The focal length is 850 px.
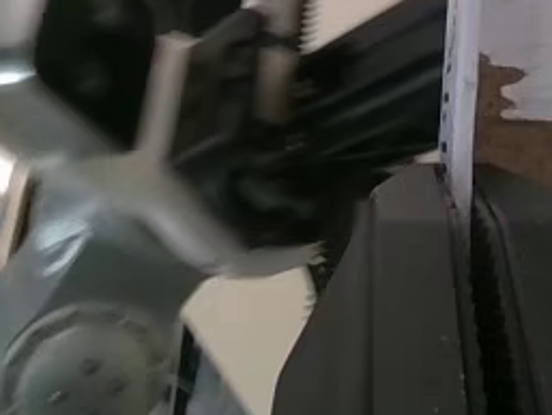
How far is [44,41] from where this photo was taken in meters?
0.146

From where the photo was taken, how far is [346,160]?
17.2cm

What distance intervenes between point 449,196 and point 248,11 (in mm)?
101

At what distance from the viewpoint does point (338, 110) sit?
16.4cm

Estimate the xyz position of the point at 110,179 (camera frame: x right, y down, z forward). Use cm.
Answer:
(-3.3, -0.6, 17.7)

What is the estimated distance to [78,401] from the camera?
262mm

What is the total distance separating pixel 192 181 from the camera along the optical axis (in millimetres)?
178

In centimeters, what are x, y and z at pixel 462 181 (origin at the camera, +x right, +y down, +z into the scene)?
(1.8, -0.3, 8.1)

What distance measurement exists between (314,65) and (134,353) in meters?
0.126

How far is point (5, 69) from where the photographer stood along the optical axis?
144mm

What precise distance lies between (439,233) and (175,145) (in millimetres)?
105

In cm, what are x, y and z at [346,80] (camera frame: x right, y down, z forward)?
(1.4, -2.5, 16.3)

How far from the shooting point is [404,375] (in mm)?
63

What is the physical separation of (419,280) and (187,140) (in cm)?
10.9

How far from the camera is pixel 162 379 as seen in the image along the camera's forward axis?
276 mm

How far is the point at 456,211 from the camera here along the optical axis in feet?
0.258
